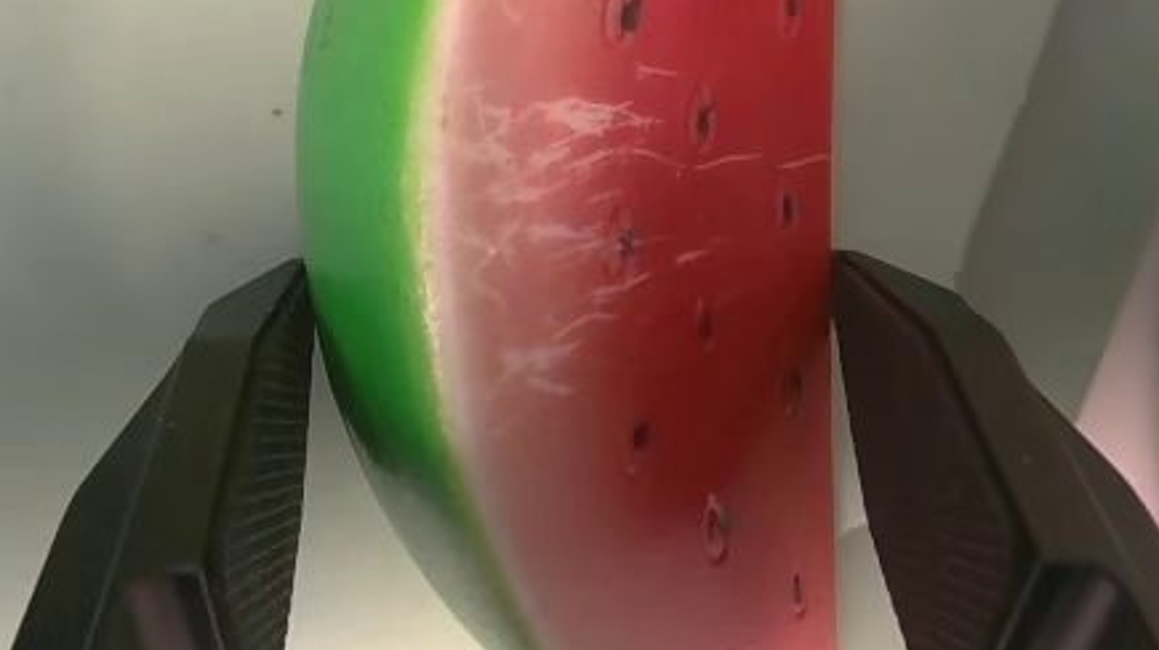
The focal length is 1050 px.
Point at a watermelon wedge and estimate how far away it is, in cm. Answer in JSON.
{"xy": [568, 81], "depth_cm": 9.8}
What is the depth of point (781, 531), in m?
0.12
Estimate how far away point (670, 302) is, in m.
0.11
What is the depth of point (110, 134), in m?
0.14
